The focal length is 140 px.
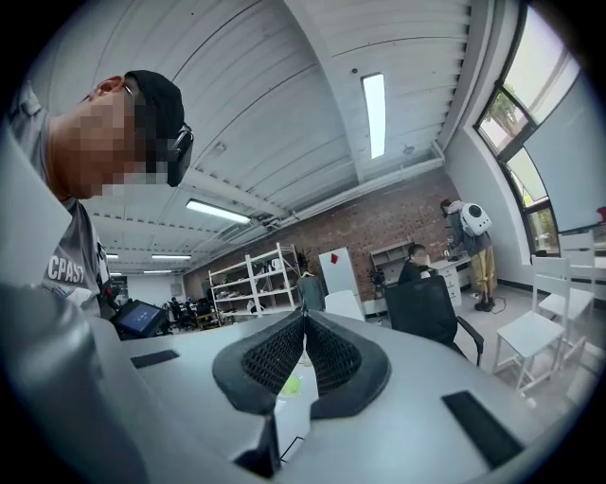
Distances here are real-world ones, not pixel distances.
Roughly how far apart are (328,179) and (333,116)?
133.7 cm

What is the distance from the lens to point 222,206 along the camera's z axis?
2.643 metres

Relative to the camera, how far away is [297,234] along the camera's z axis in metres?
3.568

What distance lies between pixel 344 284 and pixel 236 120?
9.016 ft

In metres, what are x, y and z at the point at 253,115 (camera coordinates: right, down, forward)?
(-0.522, -1.340, 1.154)

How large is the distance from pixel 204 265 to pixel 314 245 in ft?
15.837

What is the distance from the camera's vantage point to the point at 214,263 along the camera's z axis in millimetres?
5110

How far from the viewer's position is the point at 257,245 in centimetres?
415.0

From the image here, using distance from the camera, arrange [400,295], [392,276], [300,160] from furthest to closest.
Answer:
[392,276]
[300,160]
[400,295]

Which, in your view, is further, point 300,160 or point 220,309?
point 220,309

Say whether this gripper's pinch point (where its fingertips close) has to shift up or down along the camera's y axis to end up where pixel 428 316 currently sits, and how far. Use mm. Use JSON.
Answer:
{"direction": "down", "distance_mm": 468}

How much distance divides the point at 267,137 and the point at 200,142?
79.9 centimetres

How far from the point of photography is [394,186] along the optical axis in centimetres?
264.2

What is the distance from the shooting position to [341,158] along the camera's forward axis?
2.144 m

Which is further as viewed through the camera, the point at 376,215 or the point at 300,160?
the point at 376,215

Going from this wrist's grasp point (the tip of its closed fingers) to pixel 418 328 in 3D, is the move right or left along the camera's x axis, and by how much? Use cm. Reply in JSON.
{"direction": "right", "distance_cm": 83.3}

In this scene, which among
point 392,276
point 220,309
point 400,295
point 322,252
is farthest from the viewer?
point 220,309

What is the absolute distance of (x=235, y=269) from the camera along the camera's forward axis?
4.001 m

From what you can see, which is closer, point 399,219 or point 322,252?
point 399,219

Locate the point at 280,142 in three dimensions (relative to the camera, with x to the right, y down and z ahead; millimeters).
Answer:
(-289, -1305, 1603)

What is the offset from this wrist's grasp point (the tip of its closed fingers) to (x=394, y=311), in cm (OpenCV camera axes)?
(68.8, 45.7, 79.5)

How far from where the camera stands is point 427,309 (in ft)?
2.544

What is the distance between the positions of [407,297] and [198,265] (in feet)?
21.939

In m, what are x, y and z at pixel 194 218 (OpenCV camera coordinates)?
(-2.406, -0.544, 2.698)

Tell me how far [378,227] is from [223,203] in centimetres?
315.9

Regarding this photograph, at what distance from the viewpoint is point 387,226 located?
8.757 ft

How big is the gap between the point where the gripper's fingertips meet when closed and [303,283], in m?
2.773
